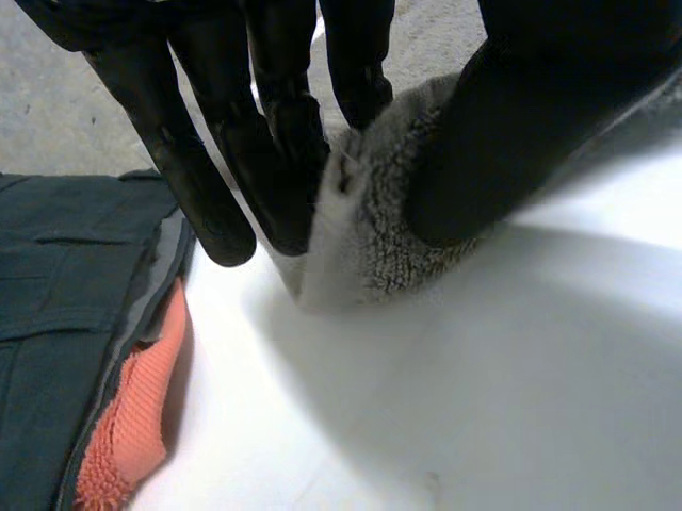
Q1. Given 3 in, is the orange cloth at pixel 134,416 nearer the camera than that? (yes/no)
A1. no

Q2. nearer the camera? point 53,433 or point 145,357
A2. point 53,433

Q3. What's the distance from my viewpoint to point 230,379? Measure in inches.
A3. 6.4

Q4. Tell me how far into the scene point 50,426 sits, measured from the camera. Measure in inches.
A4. 5.8

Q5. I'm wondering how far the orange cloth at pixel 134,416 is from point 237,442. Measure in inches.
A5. 1.5

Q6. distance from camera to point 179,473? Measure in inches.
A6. 5.7

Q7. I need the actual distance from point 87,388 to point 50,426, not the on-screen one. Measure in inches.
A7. 0.6

